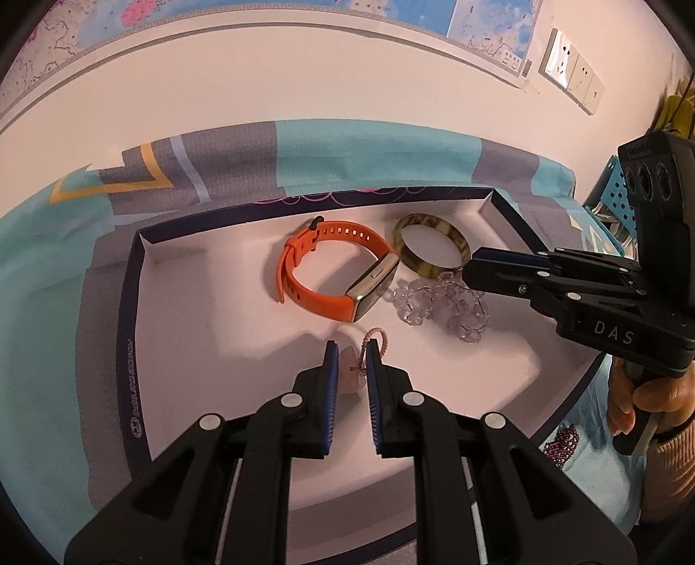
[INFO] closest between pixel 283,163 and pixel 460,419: pixel 460,419
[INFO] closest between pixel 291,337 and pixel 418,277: pixel 291,337
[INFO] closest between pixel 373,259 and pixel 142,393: pixel 142,393
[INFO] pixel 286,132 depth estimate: 20.1 centimeters
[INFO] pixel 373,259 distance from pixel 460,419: 12.1 centimeters
